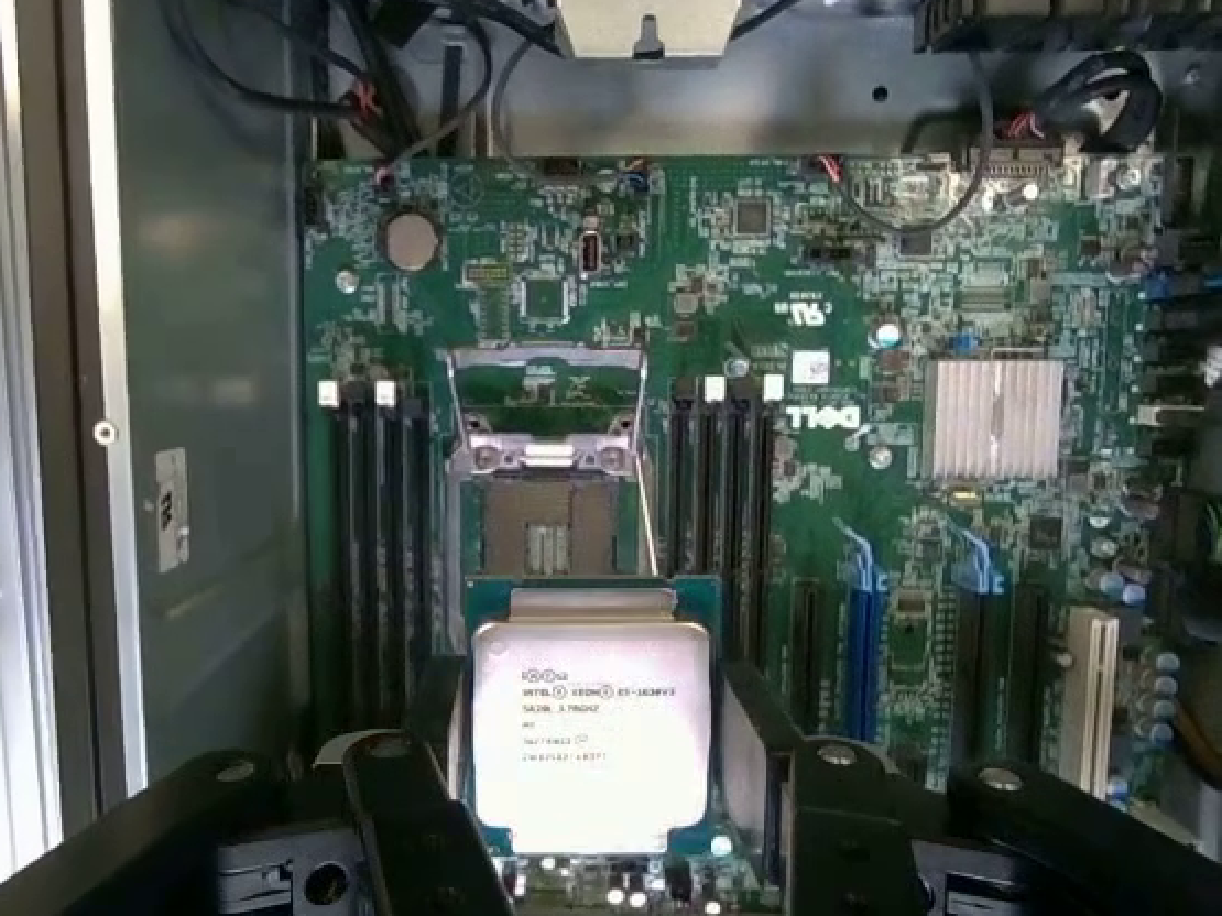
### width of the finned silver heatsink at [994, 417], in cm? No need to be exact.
I'd estimate 5 cm.

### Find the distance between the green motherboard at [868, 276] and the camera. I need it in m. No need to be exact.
Estimated at 0.31 m.

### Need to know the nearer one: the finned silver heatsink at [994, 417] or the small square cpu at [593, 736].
The small square cpu, it seems.

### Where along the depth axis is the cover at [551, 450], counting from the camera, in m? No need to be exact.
Estimated at 0.31 m.

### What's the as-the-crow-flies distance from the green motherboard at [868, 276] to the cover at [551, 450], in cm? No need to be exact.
Straight line: 13 cm.

